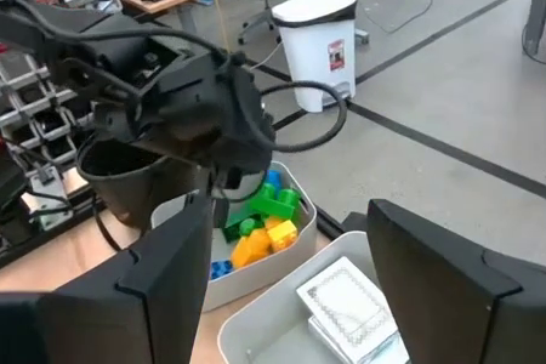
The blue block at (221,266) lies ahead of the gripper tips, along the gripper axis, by 0.32 m.
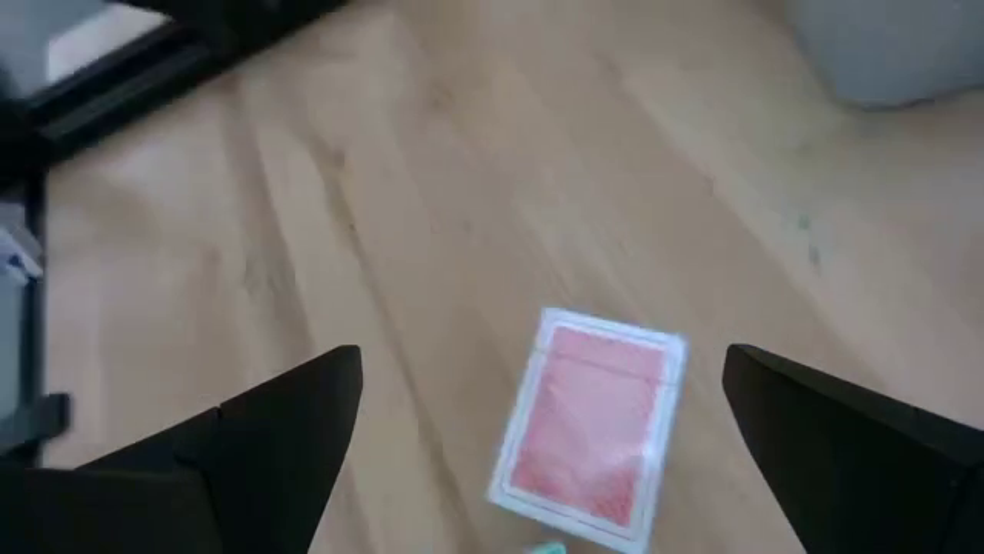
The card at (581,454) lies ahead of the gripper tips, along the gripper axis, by 0.07 m.
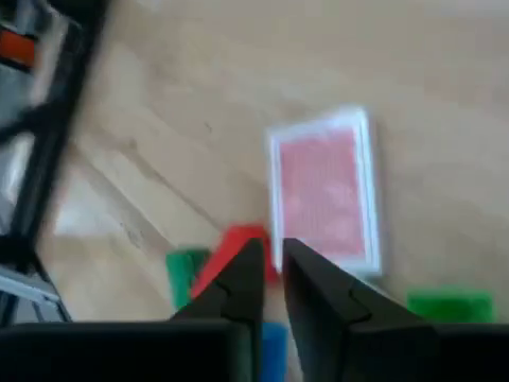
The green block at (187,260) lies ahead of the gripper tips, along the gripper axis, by 0.13 m.
